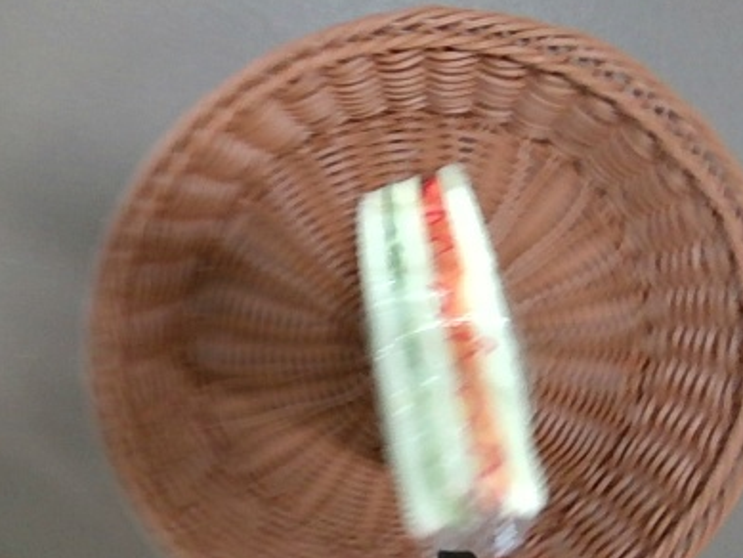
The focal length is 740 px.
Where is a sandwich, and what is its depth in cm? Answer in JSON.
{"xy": [449, 360], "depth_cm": 26.7}
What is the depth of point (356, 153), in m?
0.342
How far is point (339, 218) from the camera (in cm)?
35.3
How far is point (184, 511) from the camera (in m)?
0.356
